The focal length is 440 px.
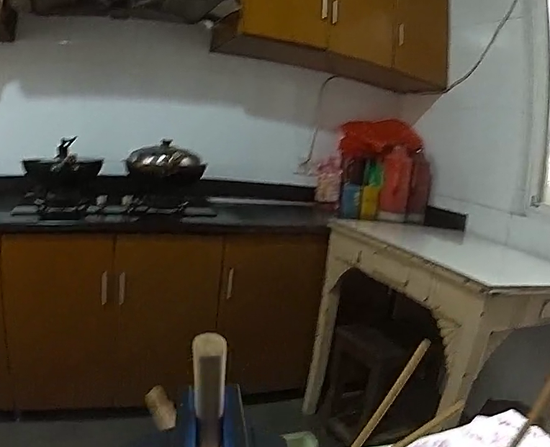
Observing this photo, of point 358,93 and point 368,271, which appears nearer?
point 368,271

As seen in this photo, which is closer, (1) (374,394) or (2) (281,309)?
(1) (374,394)

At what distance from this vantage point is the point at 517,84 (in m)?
1.723

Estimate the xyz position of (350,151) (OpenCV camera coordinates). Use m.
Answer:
(0.387, -0.371, 2.224)

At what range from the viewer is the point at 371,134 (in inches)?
86.19

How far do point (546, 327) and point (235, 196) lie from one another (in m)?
1.517

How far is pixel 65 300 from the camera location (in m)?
1.324

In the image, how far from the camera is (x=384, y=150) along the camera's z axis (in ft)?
6.917

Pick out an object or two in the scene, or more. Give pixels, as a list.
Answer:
- chopstick (208, 397)

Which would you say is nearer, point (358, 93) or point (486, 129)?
point (486, 129)

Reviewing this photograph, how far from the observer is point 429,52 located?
2.019 metres

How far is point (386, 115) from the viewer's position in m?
2.422

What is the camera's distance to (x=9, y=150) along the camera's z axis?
1.643 meters

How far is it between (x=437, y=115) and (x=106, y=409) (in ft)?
6.895

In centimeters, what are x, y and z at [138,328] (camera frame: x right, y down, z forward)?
(-47.2, 36.1, 145.4)

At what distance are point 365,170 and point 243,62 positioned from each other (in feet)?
2.636

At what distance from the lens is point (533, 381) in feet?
5.027

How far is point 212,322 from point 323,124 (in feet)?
3.992
